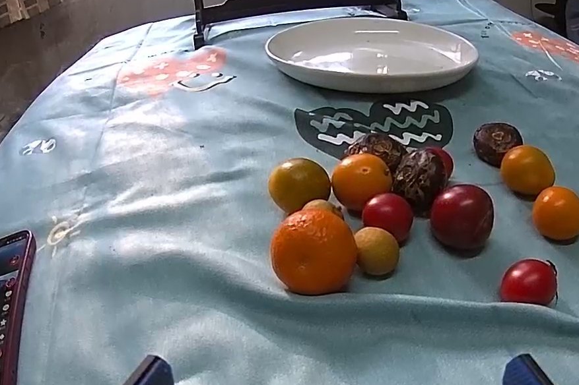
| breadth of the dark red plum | 39 millimeters. |
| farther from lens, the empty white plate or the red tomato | The empty white plate. |
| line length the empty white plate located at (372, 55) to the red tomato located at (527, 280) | 394 millimeters. |
